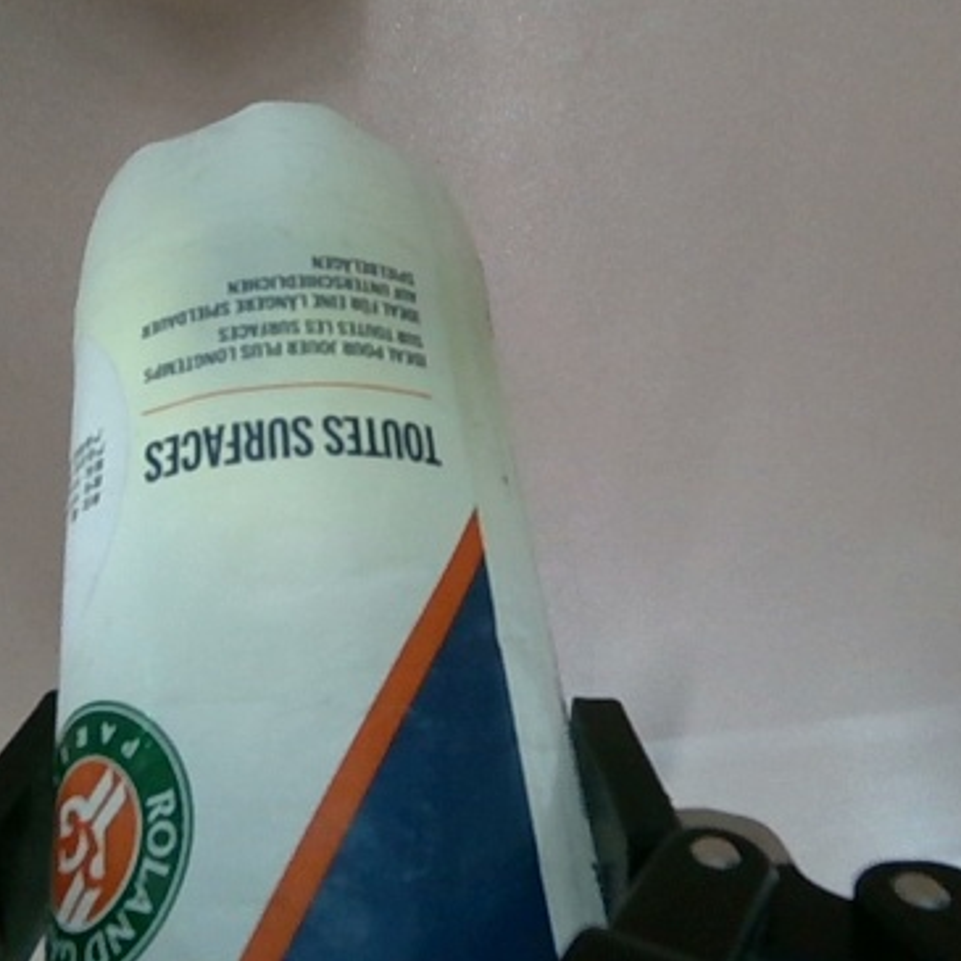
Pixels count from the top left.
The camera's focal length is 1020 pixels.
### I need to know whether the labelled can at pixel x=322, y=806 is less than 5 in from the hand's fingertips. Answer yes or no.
yes

